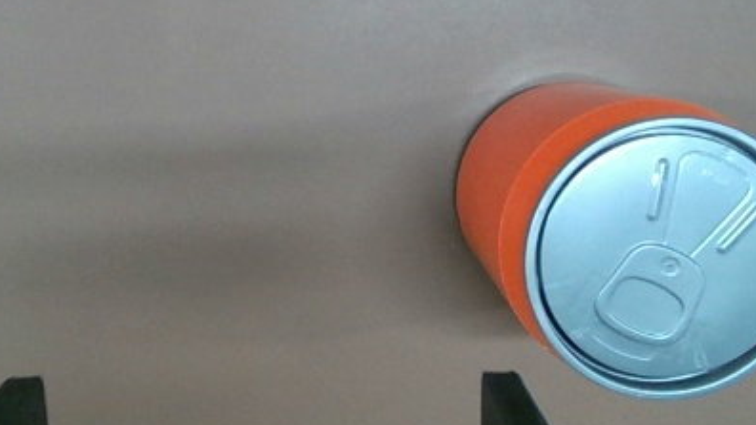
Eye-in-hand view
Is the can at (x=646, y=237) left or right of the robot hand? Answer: right
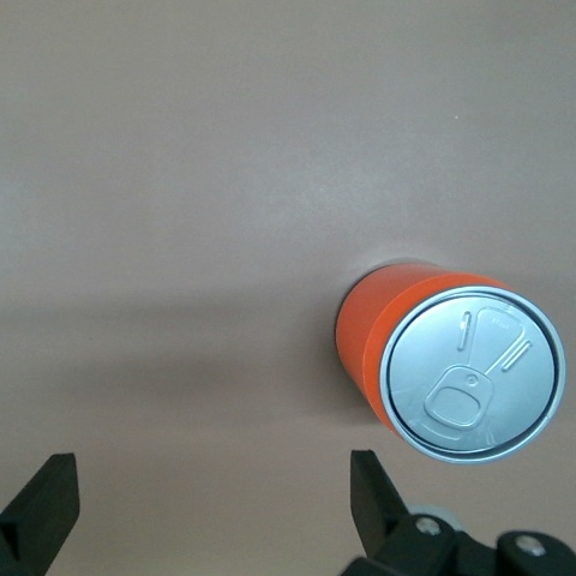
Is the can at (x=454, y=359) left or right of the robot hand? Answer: right
